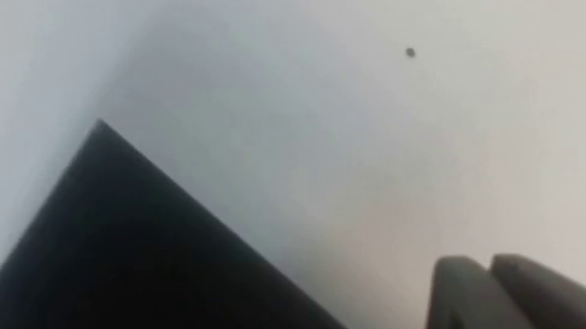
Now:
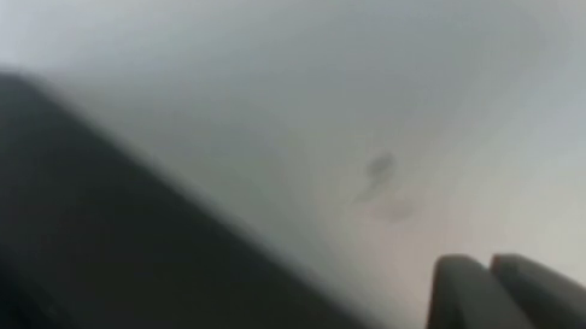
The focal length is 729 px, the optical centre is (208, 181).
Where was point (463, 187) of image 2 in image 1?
out of view
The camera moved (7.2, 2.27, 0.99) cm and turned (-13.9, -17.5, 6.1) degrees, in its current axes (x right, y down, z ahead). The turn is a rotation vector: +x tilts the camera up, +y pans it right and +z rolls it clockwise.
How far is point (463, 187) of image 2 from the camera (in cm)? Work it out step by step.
In image 1: out of view, so can't triangulate
Depth by eye ≈ 18.8 cm
